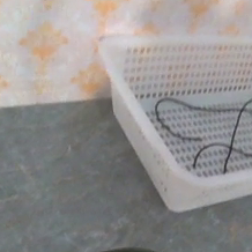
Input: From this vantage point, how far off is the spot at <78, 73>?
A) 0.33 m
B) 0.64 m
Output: B
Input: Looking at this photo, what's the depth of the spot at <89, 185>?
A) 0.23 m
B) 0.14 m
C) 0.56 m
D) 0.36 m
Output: C
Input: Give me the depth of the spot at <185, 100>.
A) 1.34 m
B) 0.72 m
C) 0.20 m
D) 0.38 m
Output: B
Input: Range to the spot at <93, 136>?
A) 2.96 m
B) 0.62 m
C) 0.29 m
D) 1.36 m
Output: B
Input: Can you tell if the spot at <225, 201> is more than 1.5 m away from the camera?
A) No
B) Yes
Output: A
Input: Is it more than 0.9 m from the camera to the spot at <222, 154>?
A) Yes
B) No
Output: B
